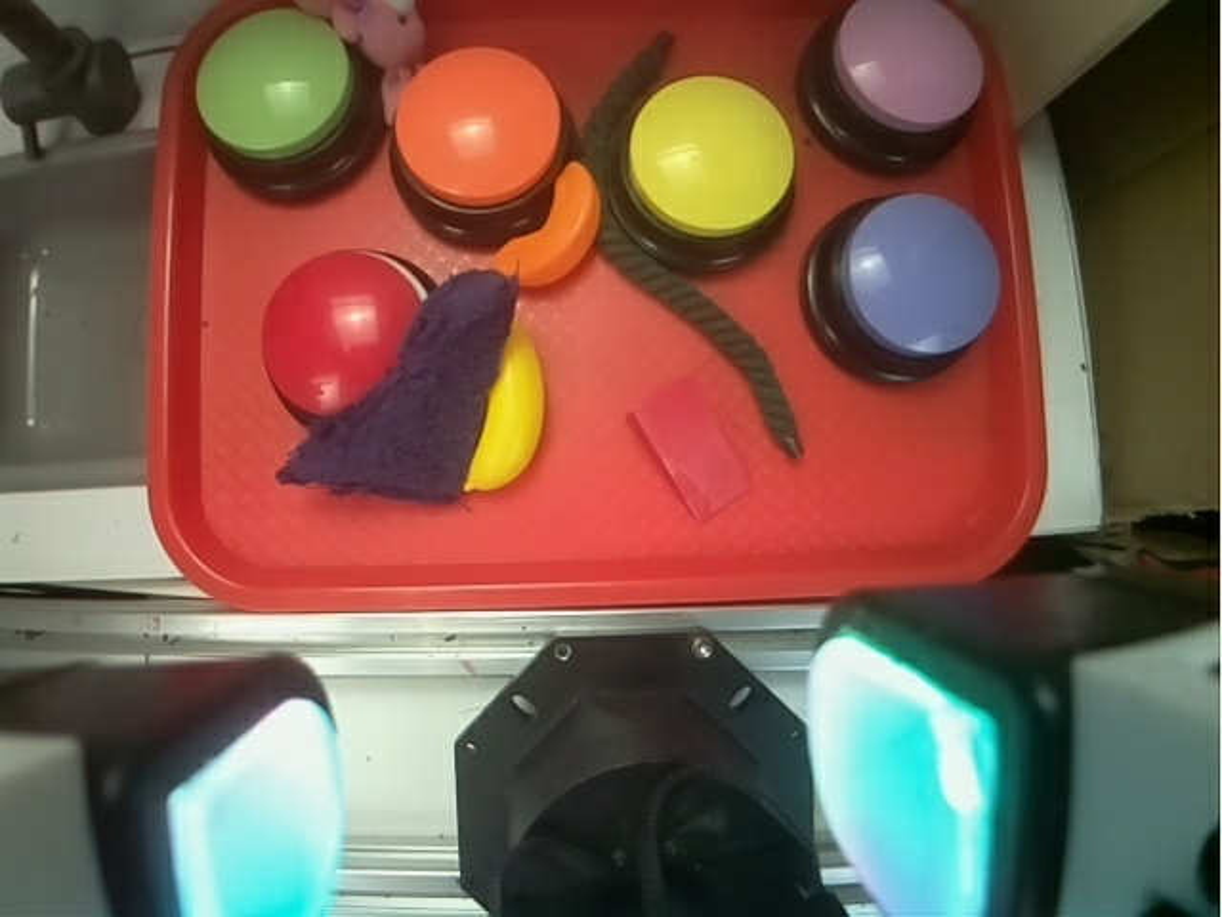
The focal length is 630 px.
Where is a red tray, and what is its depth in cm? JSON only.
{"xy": [573, 564], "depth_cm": 28.9}
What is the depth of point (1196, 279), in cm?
24.8
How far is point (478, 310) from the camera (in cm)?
24.1
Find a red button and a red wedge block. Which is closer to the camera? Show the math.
Red button: at (340, 331), depth: about 25.3 cm
Red wedge block: at (692, 442), depth: about 27.9 cm
Comparison: 25.3 < 27.9
Closer to the camera: red button
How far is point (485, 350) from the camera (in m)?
0.25
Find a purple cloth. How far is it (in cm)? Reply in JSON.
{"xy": [409, 407], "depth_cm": 24.9}
